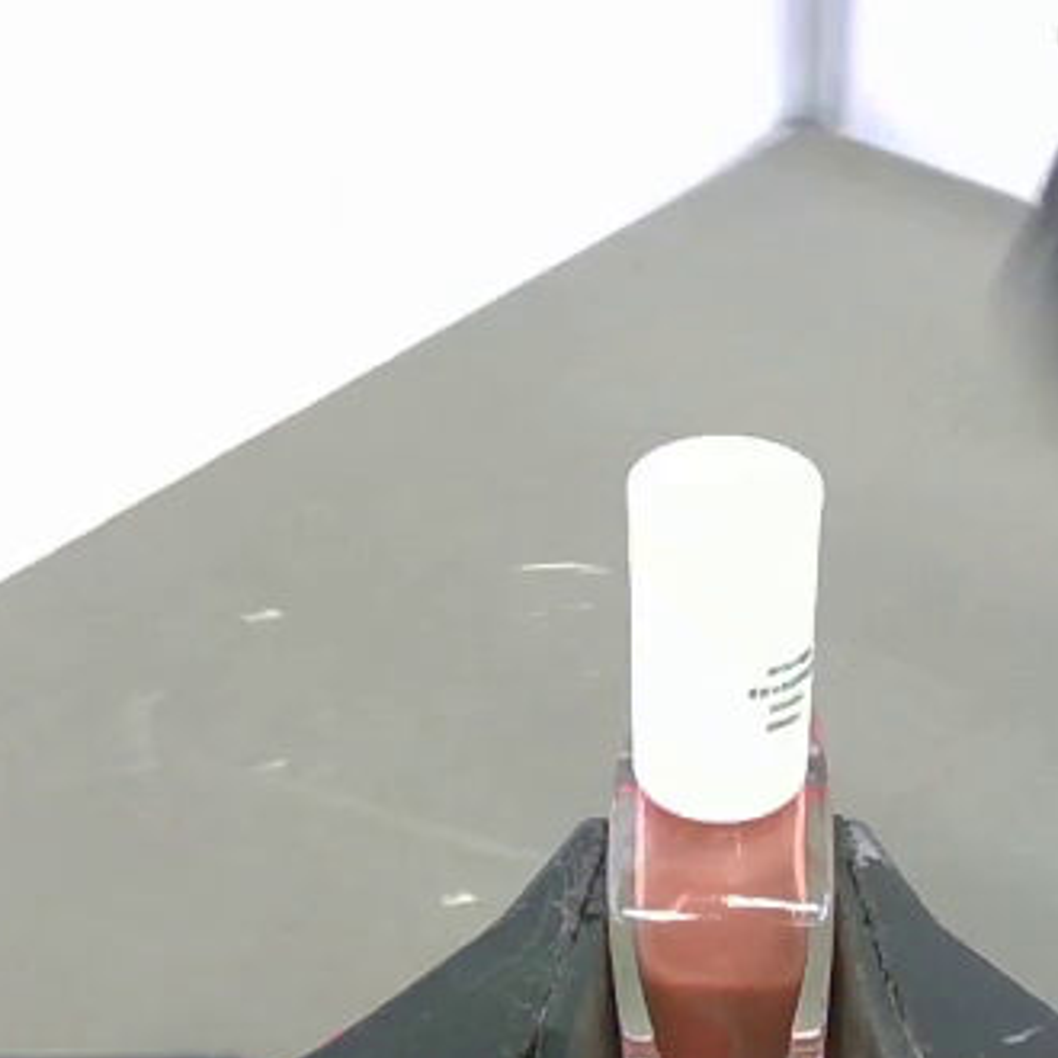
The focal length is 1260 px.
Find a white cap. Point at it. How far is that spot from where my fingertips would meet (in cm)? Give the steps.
Where the fingertips would meet: pixel (726, 853), depth ≈ 14.9 cm
White cap: pixel (726, 511), depth ≈ 9.5 cm
Ahead = object depth - fingertip depth = 9.5 - 14.9 = -5.4 cm
Right of the fingertips ≈ 0.0 cm
Down from the fingertips ≈ -3.3 cm
Straight-line distance = sqrt(ahead^2 + right^2 + down^2) = sqrt((-5.4)^2 + 0.0^2 + (-3.3)^2) = 6.3 cm
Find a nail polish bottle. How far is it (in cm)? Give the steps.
Position in the image: (719, 825)
Edges: (620, 782), (825, 782)
Span in the image = 825 - 620 = 205 px
Actual span ≈ 1.9 cm
Depth = focal length * actual span / span in the image = 1260 * 1.9 / 205 = 11.7 cm
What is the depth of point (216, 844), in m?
0.486
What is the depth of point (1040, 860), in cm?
47.3
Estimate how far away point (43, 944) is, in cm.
45.8
